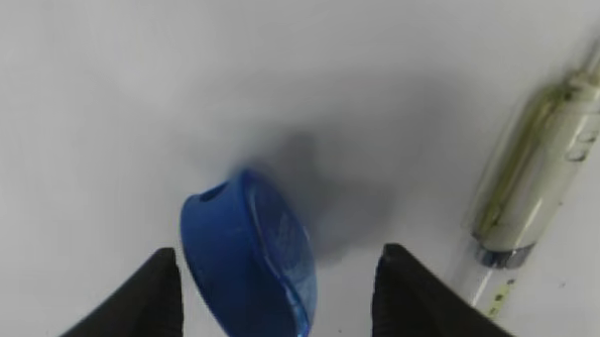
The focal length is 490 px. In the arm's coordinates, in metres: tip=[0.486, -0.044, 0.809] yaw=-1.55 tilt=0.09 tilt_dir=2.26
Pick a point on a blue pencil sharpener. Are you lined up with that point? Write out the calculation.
Blue pencil sharpener: pixel (247, 248)
Where the gripper would land: (274, 260)
Gap right in the picture: about -0.006 m
Gap up in the picture: about 0.013 m
Picture right, in the arm's axes = (cos(yaw), sin(yaw)) = (cos(-1.55), sin(-1.55)) = (0.021, -1.000)
Picture up, in the arm's axes = (-sin(yaw), cos(yaw)) = (1.000, 0.021)
Move = gap right * picture right + gap up * picture up = -0.006 * (0.021, -1.000) + 0.013 * (1.000, 0.021) = (0.013, 0.006) m
Target = tip + move = (0.486, -0.044) + (0.013, 0.006) = (0.499, -0.038) m
Distance to move = sqrt(0.013^2 + 0.006^2) = 0.014 m
Lined up (within 0.02 m)? 0.014 < 0.02, so yes
